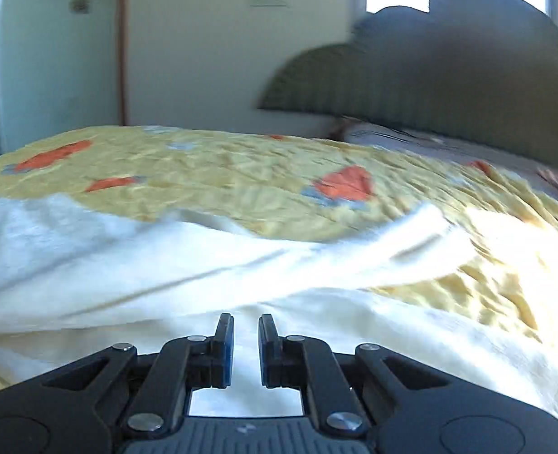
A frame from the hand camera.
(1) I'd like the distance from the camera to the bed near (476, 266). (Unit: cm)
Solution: Approximately 33.5 centimetres.
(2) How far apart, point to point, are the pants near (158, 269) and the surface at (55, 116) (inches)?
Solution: Approximately 51.9 inches.
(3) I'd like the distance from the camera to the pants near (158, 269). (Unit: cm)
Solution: Approximately 24.2 centimetres.
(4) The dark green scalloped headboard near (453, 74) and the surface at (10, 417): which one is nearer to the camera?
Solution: The surface at (10, 417).
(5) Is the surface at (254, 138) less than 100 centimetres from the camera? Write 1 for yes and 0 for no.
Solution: 1
